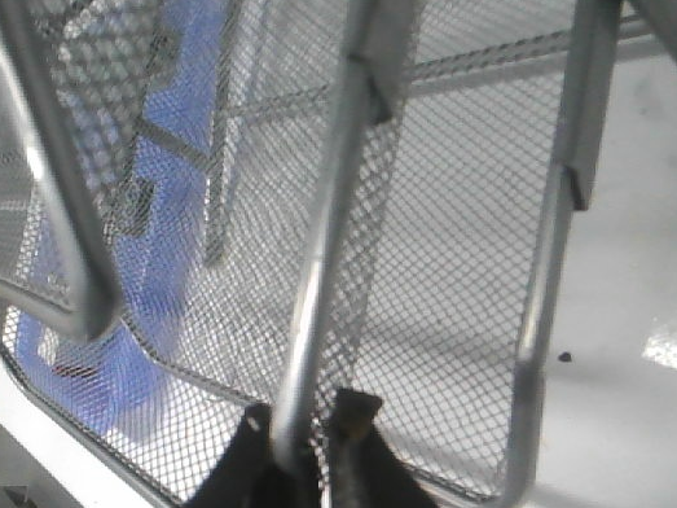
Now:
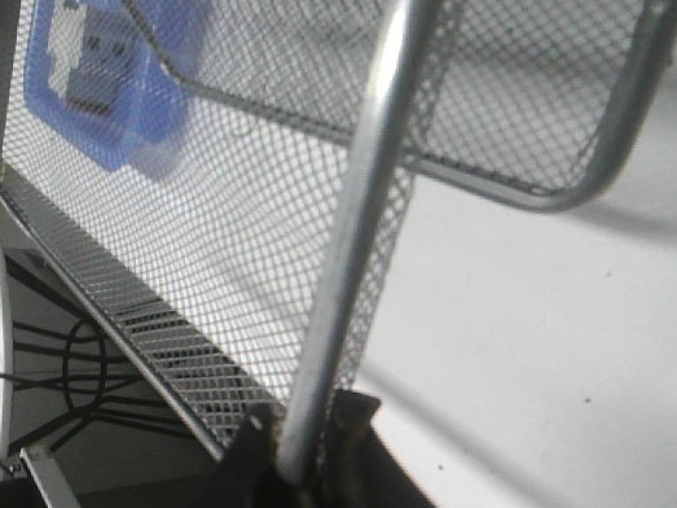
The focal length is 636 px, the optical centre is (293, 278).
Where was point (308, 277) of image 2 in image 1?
out of view
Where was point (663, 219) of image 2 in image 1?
[594, 502]
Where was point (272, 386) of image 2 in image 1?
out of view
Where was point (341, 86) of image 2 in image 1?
hidden
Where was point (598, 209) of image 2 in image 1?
[538, 490]
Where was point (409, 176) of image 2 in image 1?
hidden
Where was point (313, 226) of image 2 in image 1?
hidden
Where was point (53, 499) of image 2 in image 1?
out of view
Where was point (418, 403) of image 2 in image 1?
out of view
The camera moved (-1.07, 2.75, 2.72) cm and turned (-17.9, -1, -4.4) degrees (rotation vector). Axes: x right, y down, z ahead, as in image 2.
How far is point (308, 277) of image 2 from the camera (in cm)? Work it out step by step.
Same point in image 1: out of view, so can't triangulate
Depth by eye ~ 29.1 cm
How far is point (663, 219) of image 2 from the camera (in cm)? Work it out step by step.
Same point in image 1: (594, 502)
Lens distortion: small
With the camera's turn undone = (594, 502) rotated by (17.9, 1, 4.4) degrees = (579, 317)
Shift in y = 317 - 219 = 98 px
Pixels from centre = 317 - 278 = 39 px
Depth = (focal length * move down - pixels from centre * move ahead) / shift = (636 * 2.75 - 39 * 2.72) / 98 = (1749 - 106.08) / 98 = 1642.92 / 98 = 16.8 cm
